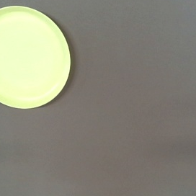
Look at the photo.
Q: What distance is the yellow plate at (20, 56) from the camera at? A rough figure will do. Tell me briefly.
A: It's 54 centimeters away.
Q: What's the distance to the point at (104, 27) from the camera position? A rough figure will do. Tell me briefly.
A: Around 53 centimeters.
Q: Where along the depth axis is the point at (185, 42), counting from the camera? A rough figure will do. Tell me briefly.
A: About 53 centimeters.
Q: Checking: how far is the point at (70, 157) from my camera right now? A rough figure will do. Tell me briefly.
A: Somewhere near 59 centimeters.
Q: How far from the camera would you say the point at (136, 8) is? A rough figure will do. Tell me briefly.
A: That's 52 centimeters.
Q: How far back from the lens is the point at (169, 132)? A rough figure will do. Tell me briefly.
A: It's roughly 57 centimeters from the lens.
